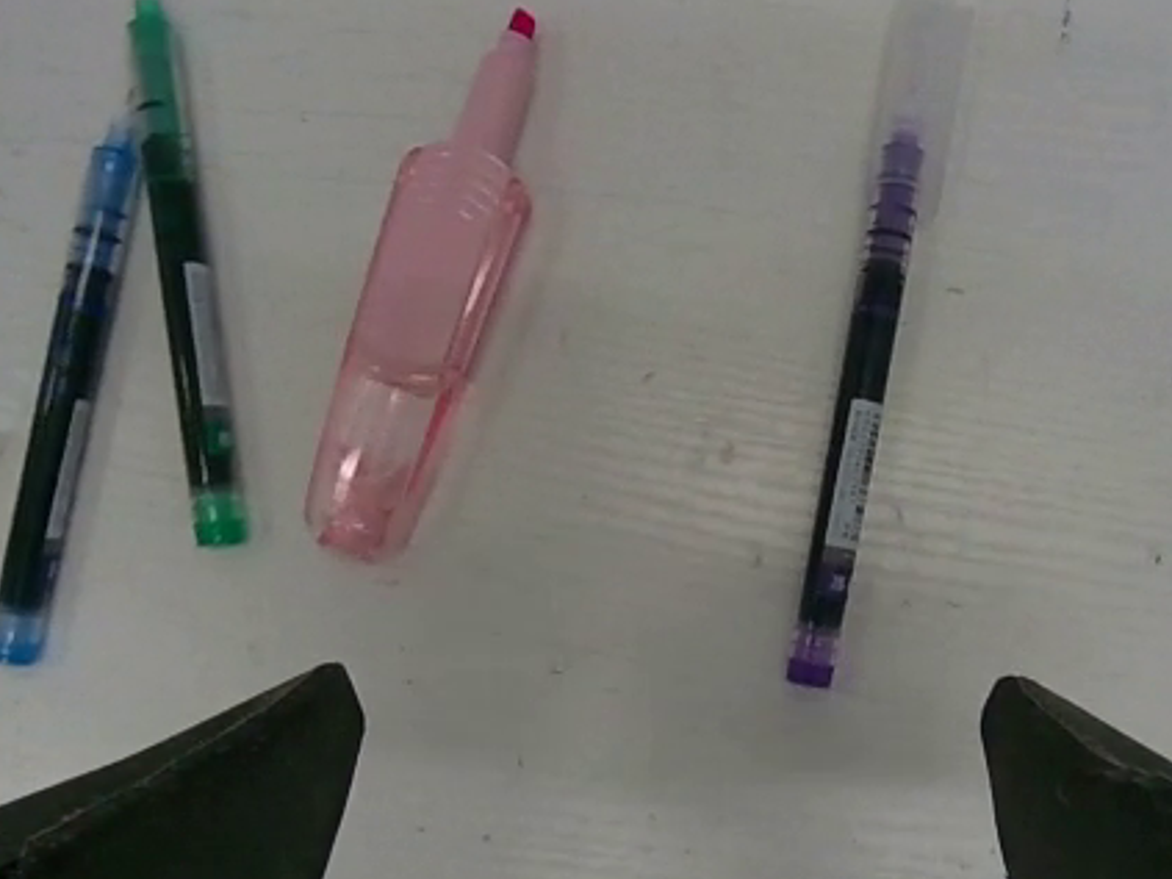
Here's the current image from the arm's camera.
Wider than 0.4 in? I mean the pink highlighter at [455, 217].
yes
How long is it, the pink highlighter at [455, 217], in inches?
4.6 in
Any idea how far the pink highlighter at [455, 217] is from the green pen at [167, 148], in inches?
2.5 in
I'd like the distance from the camera to the pink highlighter at [455, 217]. Use inches.
8.4 in
